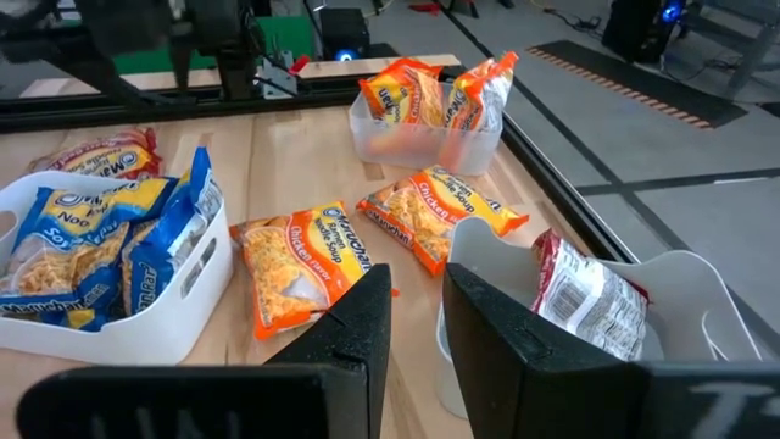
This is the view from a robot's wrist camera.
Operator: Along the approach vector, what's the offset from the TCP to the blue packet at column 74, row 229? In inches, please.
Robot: 7.5 in
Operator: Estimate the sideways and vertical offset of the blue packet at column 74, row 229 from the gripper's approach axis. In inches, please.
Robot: 10.2 in left, then 2.4 in down
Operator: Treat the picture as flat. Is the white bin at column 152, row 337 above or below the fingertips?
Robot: below
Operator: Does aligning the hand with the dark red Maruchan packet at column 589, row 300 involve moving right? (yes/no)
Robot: yes
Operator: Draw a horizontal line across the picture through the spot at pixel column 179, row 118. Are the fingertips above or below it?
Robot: below
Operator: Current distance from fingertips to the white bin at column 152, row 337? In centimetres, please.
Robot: 24.7 cm
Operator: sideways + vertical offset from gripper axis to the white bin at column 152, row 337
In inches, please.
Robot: 6.8 in left, then 4.6 in down
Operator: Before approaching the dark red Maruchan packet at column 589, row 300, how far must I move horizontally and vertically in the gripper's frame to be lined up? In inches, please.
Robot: 5.3 in right, then 4.0 in down
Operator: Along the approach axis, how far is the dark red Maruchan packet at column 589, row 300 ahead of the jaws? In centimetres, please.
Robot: 15.5 cm
